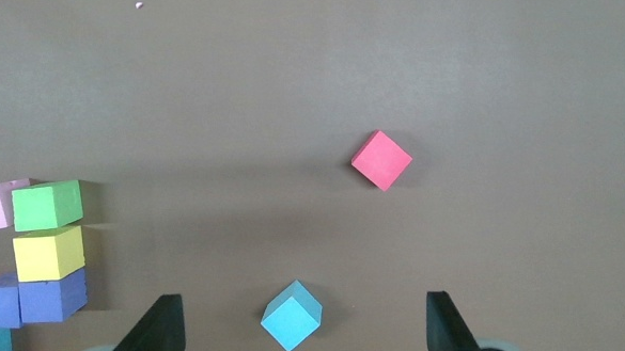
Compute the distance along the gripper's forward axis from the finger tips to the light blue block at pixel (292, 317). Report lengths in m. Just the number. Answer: 0.385
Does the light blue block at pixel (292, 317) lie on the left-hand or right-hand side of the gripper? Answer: left
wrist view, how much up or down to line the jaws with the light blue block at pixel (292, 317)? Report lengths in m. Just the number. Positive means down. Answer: 0.222
